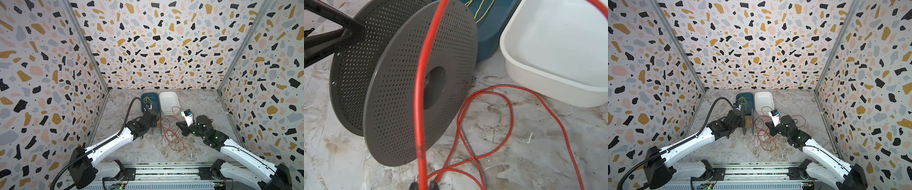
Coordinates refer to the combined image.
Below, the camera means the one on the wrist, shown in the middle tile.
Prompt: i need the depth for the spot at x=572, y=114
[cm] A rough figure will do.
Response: 32 centimeters.

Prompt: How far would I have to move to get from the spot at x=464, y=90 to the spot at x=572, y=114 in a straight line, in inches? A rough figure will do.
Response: 6 inches.

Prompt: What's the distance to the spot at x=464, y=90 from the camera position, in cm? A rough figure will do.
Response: 31 centimeters.

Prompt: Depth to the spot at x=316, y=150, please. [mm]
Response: 353 millimeters.

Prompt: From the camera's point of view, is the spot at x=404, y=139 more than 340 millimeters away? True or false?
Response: False.

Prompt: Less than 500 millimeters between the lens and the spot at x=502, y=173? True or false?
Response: True.

